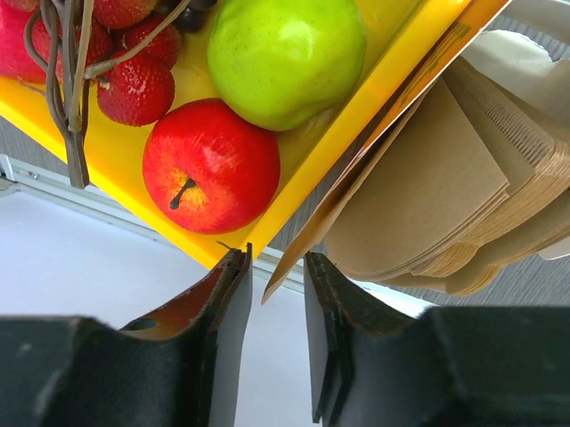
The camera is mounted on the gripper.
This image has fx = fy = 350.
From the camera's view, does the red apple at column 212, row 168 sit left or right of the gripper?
left
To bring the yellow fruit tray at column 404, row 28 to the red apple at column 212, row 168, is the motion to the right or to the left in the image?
left
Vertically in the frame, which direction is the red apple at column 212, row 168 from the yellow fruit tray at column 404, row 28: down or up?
down
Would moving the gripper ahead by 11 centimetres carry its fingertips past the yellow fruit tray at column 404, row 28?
yes
